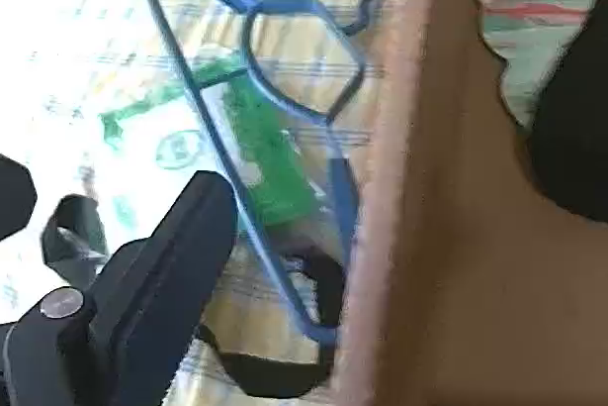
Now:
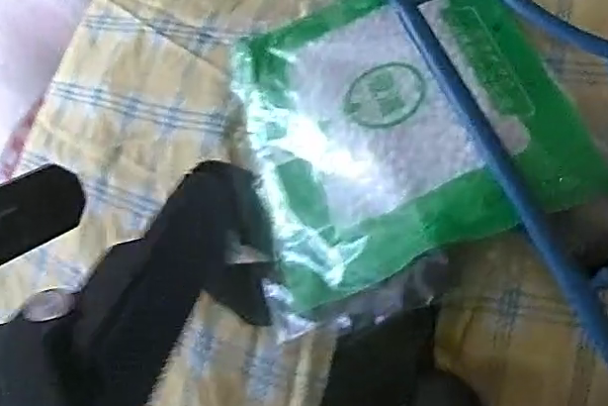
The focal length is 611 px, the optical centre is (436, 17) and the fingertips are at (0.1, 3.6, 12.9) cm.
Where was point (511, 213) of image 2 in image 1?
[242, 224]
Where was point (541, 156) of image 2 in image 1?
[267, 189]
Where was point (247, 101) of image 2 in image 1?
[99, 155]
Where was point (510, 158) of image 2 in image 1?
[245, 189]
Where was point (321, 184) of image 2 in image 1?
[136, 208]
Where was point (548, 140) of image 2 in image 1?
[274, 178]
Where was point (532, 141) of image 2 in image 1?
[262, 179]
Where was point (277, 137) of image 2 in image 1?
[114, 178]
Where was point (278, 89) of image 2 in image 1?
[117, 147]
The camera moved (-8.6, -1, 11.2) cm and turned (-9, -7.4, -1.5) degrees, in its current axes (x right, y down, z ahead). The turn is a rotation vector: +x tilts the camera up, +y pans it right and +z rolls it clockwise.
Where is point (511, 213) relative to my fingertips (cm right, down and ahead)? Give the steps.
Same point in image 1: (242, 224)
Lens distortion: too large to triangulate
Depth by eye: about 19.2 cm
Right of the camera: about 2.5 cm
Down from the camera: about 6.4 cm
Offset = (right, down, depth) - fingertips = (2.5, 6.4, 19.2) - (0.1, 3.6, 12.9) = (2.4, 2.8, 6.3) cm
Between the fingers? no
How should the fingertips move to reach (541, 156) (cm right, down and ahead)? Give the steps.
Same point in image 1: (267, 189)
Lens distortion: too large to triangulate
Depth by eye: about 20.4 cm
Right of the camera: about 3.6 cm
Down from the camera: about 4.8 cm
Offset = (right, down, depth) - fingertips = (3.6, 4.8, 20.4) - (0.1, 3.6, 12.9) = (3.5, 1.2, 7.5) cm
Between the fingers? no
